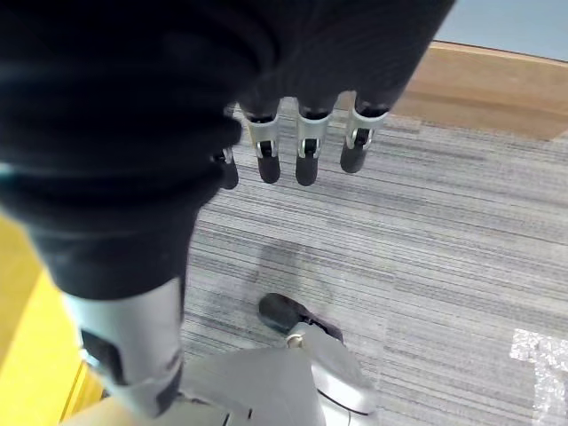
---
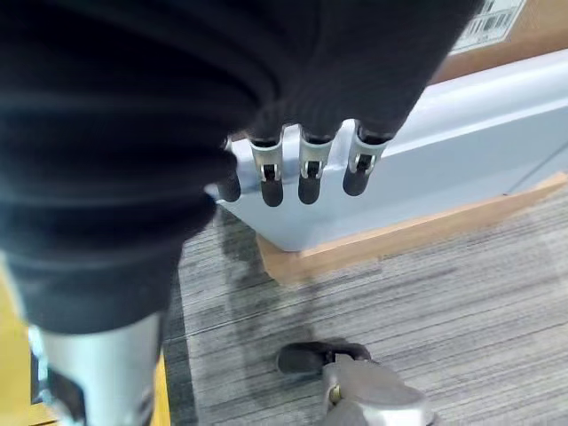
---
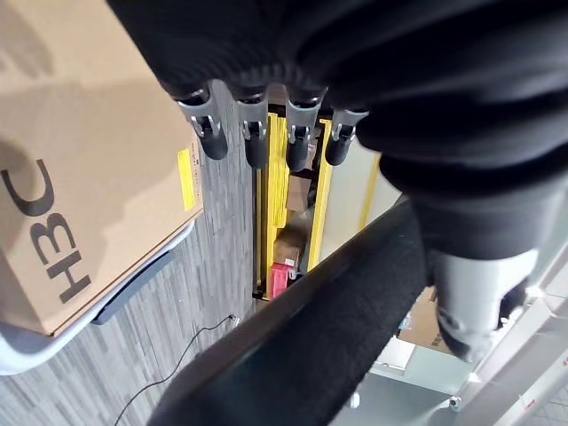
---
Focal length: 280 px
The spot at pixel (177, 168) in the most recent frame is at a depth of forty-eight centimetres.
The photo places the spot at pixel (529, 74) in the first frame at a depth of forty-three centimetres.
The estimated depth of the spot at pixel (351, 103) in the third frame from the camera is six centimetres.
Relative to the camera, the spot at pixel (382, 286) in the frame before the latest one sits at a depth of fifty-six centimetres.
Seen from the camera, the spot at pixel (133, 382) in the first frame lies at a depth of seven centimetres.
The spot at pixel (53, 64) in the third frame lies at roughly twenty-six centimetres from the camera.
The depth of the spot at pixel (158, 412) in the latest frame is six centimetres.
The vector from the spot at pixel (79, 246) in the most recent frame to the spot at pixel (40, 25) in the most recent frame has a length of twenty-two centimetres.
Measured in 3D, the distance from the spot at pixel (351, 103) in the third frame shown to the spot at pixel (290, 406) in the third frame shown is seven centimetres.
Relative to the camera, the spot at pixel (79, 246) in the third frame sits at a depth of thirty-three centimetres.
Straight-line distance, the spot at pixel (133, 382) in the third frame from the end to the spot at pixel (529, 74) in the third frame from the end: sixty-four centimetres.
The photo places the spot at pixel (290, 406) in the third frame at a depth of six centimetres.
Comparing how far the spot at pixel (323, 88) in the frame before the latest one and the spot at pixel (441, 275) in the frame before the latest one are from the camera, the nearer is the spot at pixel (323, 88) in the frame before the latest one.
